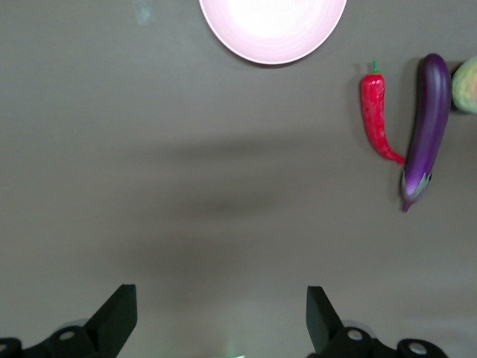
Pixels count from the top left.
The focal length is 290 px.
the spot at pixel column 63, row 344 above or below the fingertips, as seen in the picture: Below.
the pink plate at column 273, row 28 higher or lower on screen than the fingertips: Higher.
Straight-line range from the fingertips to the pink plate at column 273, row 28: 0.37 metres.
